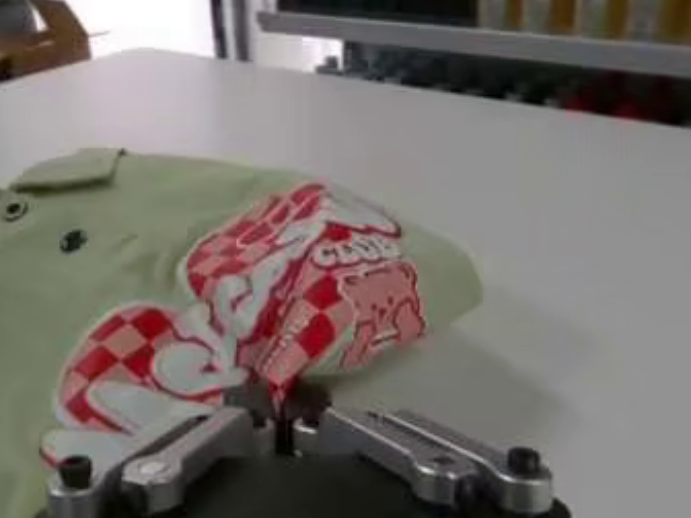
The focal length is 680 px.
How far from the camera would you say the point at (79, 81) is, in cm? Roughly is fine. 67
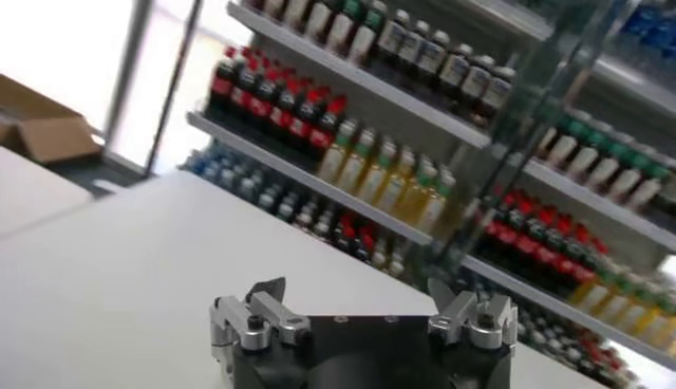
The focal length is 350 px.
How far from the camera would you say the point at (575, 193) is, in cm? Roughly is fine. 107
